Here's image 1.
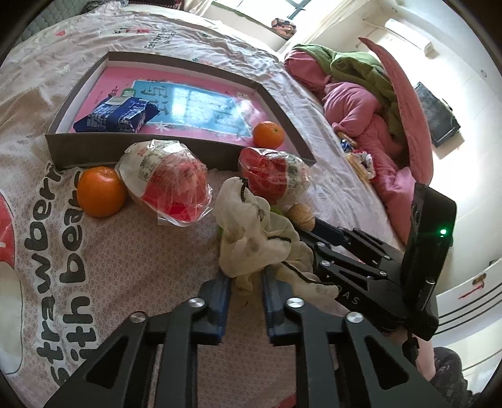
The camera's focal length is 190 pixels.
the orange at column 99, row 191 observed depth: 10 cm.
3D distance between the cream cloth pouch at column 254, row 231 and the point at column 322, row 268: 6 cm.
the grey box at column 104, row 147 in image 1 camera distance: 11 cm.
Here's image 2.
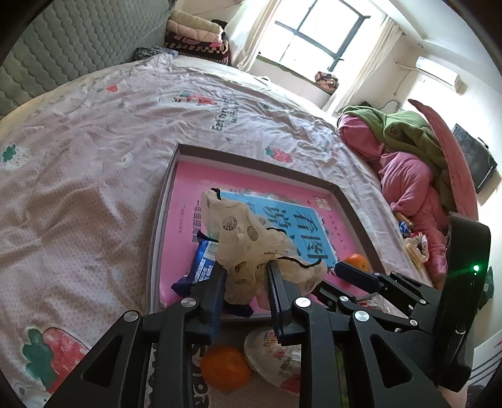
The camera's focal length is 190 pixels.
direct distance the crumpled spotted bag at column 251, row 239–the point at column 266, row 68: 285 cm.
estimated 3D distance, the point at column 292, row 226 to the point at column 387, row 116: 97 cm.
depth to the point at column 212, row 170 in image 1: 19 cm.
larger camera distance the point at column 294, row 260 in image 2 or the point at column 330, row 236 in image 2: The point at column 330, row 236 in image 2.
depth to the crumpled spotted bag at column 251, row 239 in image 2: 12 cm.
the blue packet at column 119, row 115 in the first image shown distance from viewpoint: 12 cm.
